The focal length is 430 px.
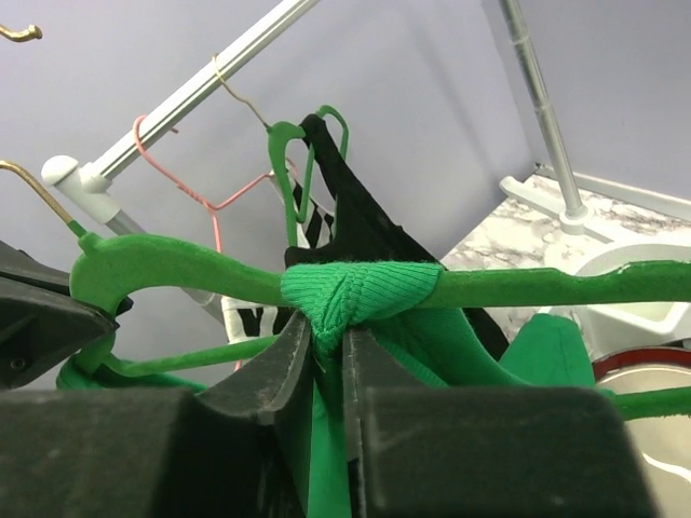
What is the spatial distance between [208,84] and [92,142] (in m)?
0.264

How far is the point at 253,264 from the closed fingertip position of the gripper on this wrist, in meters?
0.587

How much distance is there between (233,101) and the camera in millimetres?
596

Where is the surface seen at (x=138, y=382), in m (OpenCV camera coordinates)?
(-0.113, 0.065, 0.227)

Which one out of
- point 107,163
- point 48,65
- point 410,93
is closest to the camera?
point 107,163

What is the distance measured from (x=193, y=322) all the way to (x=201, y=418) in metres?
0.718

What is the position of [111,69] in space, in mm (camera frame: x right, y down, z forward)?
(-296, -240, 524)

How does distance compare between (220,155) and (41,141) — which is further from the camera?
(220,155)

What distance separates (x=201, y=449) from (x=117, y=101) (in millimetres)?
612

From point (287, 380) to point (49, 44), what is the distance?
1.949 feet

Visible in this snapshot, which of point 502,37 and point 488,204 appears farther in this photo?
point 488,204

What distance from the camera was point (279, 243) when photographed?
72.1 cm

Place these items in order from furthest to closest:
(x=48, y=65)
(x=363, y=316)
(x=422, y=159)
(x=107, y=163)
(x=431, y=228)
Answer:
1. (x=431, y=228)
2. (x=422, y=159)
3. (x=48, y=65)
4. (x=107, y=163)
5. (x=363, y=316)

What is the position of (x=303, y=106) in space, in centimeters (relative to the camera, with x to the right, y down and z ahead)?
(-6.8, -23.6, 64.3)

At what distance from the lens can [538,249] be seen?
0.749 metres

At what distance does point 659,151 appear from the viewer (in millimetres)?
648

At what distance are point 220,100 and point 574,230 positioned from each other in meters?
0.607

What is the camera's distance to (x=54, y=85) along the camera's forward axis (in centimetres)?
50.5

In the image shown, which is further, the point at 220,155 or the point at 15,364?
the point at 220,155

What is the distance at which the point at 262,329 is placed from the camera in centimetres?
36.7

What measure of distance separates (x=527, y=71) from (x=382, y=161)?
0.273 meters

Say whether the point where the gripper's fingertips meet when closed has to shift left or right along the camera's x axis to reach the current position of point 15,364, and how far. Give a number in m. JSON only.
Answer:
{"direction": "left", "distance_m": 0.158}

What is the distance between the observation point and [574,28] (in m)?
0.615

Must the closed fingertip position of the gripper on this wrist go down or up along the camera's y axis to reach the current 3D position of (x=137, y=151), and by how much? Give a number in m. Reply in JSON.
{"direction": "up", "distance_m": 0.118}

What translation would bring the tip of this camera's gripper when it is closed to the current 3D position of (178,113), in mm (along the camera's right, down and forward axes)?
(-147, -153, 231)

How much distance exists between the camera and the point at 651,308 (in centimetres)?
49.9

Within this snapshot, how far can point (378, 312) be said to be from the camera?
12.6 centimetres
